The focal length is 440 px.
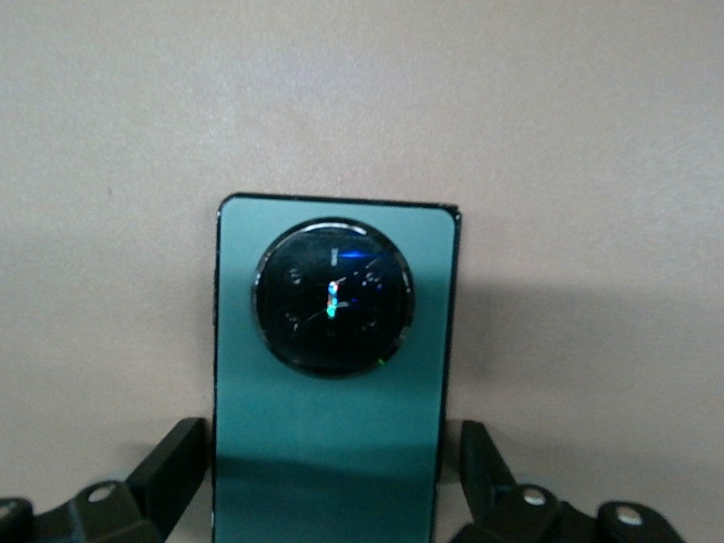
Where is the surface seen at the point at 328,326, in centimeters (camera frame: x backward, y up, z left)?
(-12.6, -1.5, 1.0)

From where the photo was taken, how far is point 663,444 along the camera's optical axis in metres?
0.145

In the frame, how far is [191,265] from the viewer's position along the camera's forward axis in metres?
0.140

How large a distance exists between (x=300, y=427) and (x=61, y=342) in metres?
0.084

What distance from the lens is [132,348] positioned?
14.2 centimetres

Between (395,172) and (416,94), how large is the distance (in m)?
0.025

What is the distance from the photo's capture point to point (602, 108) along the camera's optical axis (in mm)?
135

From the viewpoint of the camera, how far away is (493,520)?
0.309 ft

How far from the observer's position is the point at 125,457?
0.478 ft

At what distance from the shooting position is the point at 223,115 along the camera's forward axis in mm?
135

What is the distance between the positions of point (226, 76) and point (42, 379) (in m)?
0.116

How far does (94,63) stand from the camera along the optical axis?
0.438 ft

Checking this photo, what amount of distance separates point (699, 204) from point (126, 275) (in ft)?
0.605

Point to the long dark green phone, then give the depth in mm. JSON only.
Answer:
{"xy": [334, 375], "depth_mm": 129}

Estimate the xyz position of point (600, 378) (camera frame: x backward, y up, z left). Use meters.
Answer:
(-0.143, -0.035, -0.077)
